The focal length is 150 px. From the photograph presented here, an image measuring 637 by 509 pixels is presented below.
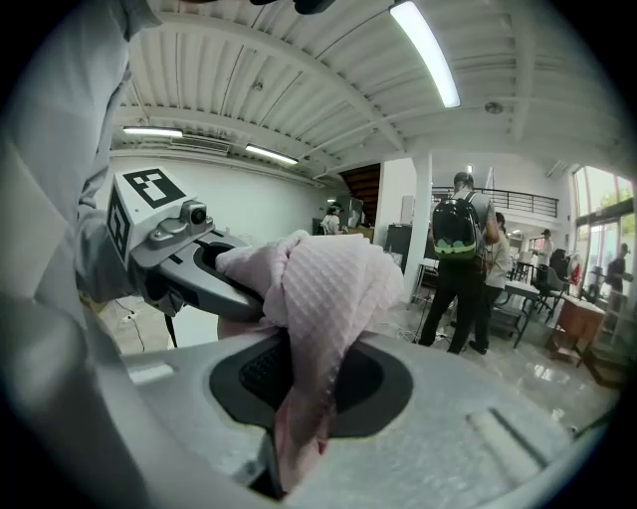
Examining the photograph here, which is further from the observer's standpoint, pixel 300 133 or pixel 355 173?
pixel 355 173

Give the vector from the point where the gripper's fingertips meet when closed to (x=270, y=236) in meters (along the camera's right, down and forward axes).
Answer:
(-1.356, -0.536, 4.389)

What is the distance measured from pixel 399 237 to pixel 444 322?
66.45 inches

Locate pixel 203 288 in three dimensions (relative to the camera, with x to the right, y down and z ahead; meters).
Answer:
(-0.095, 0.032, 0.110)

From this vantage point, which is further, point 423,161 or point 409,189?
point 409,189

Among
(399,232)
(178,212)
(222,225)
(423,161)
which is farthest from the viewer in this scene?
(222,225)

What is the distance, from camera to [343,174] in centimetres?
391.1

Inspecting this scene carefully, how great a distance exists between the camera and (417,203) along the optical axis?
2.14 meters

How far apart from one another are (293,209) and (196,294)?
490.5cm

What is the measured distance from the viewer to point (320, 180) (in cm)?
445.6

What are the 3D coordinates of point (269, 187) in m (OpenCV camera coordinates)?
(-1.346, -1.912, 4.165)

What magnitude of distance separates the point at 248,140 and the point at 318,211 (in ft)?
10.52

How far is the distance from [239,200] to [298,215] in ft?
6.25

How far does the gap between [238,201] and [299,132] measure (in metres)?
2.39

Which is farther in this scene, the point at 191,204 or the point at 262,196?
the point at 262,196

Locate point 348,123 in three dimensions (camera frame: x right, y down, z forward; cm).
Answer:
(56.5, -212.7, 202.3)

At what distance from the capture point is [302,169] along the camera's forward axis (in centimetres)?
427.7

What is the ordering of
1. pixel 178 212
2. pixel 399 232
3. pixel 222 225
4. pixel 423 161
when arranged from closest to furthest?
1. pixel 178 212
2. pixel 423 161
3. pixel 399 232
4. pixel 222 225

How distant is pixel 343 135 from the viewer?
2.10 meters

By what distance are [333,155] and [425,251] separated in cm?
293.2

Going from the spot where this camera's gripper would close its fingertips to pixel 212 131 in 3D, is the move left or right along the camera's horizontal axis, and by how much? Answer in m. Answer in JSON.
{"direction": "left", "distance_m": 2.089}

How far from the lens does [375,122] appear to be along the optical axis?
5.352ft

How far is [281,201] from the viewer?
4.47 m

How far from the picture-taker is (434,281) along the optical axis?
2.16 metres

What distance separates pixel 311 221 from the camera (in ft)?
17.24

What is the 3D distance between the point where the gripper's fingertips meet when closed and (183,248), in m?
0.14
